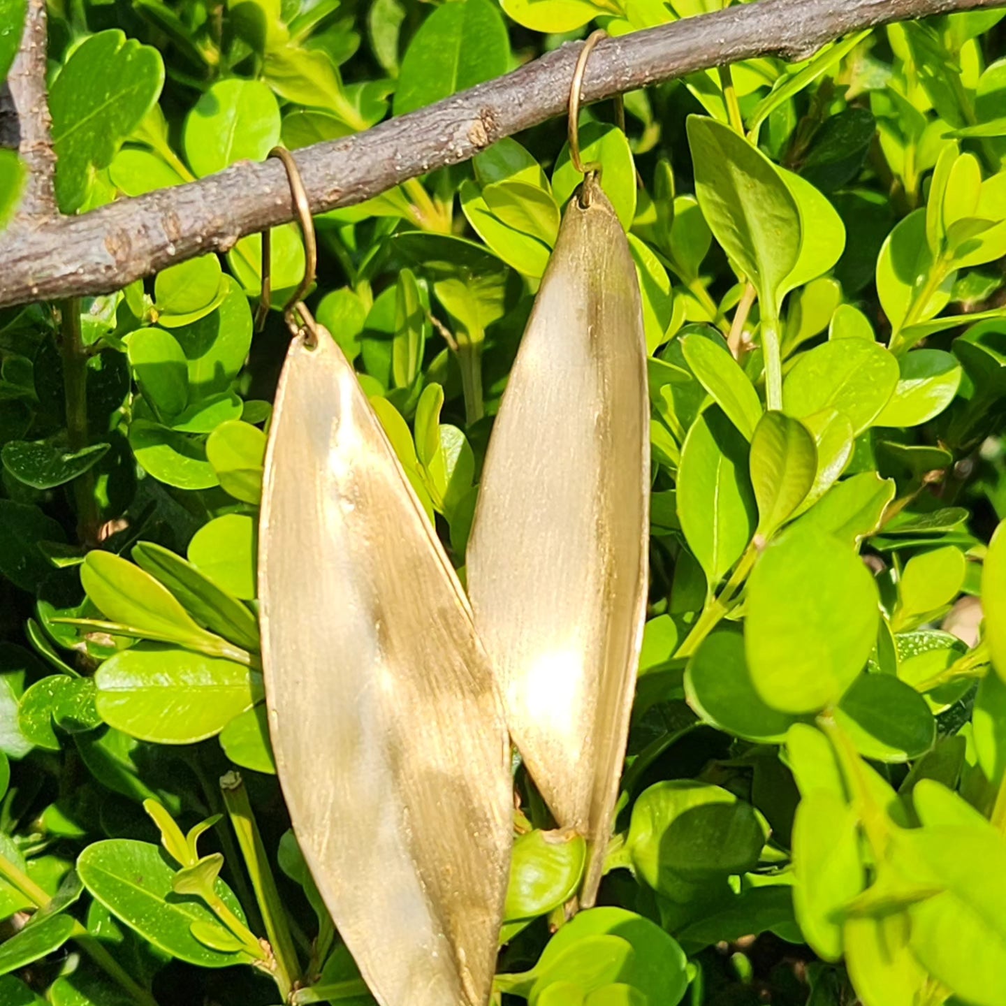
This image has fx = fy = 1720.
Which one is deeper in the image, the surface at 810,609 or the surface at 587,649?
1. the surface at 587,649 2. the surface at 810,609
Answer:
1
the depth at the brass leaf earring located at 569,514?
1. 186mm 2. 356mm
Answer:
1
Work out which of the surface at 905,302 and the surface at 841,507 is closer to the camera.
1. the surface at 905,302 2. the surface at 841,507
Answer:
2
